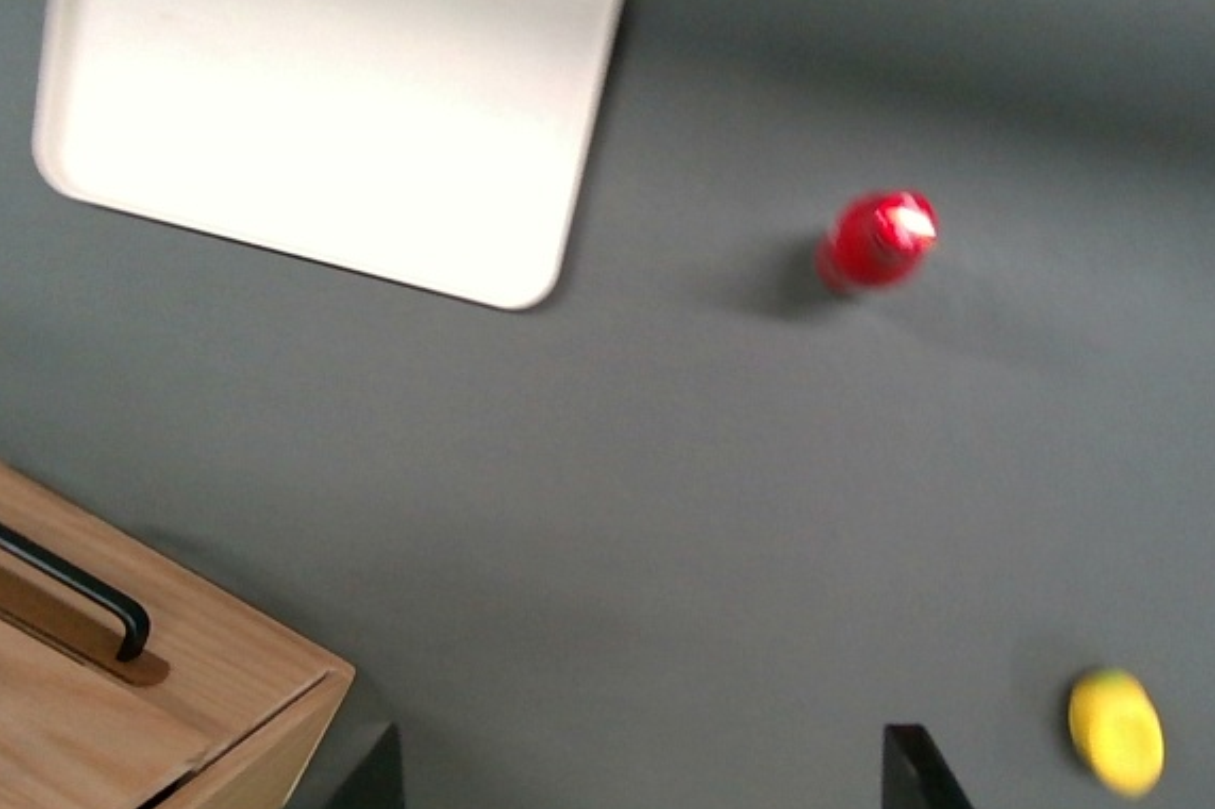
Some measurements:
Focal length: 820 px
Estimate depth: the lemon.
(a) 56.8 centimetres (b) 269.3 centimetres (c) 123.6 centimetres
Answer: a
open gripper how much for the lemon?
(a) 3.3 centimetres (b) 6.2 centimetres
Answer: b
